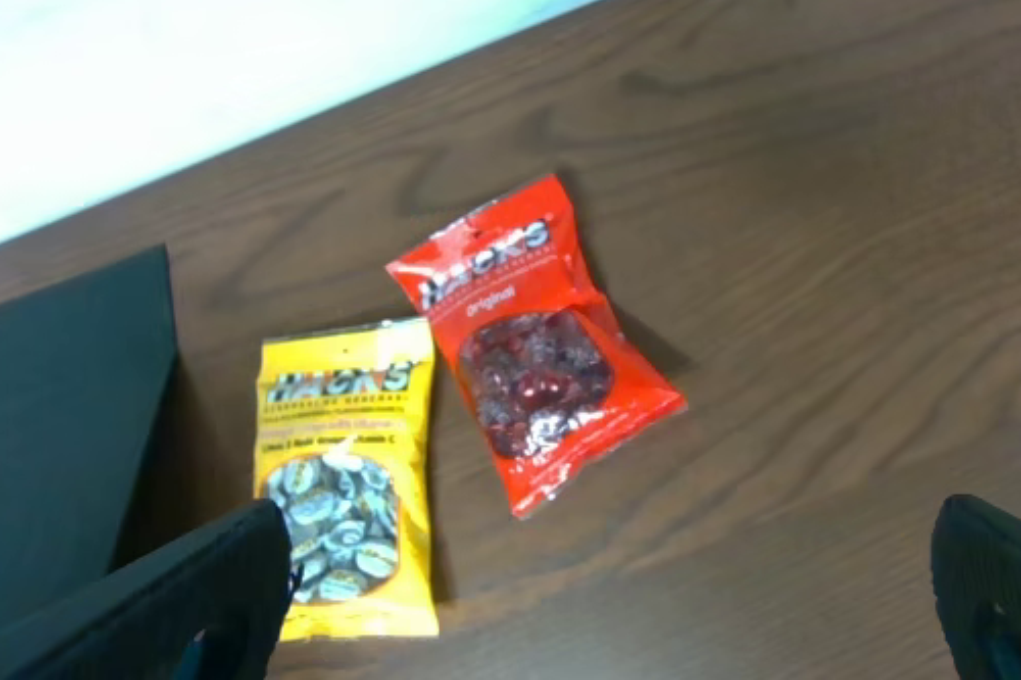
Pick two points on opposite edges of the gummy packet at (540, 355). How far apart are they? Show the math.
Physical span ~ 16.1 cm
Edges: (463, 219), (599, 457)
Span in the image = sqrt((599 - 463)**2 + (457 - 219)**2) = 274 px
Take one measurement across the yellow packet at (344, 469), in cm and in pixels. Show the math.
Physical span ~ 16.7 cm
Edges: (342, 330), (347, 635)
Span in the image = sqrt((347 - 342)**2 + (635 - 330)**2) = 305 px
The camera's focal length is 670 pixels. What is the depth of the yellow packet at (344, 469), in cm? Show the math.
Distance from the camera = focal length * physical span / span in the image = 670 * 16.7 / 305 = 36.7 cm
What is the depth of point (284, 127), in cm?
46.2
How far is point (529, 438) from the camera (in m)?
0.352
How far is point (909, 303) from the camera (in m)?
0.371
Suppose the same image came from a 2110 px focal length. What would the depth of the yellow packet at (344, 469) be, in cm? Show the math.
Distance from the camera = focal length * physical span / span in the image = 2110 * 16.7 / 305 = 115.5 cm
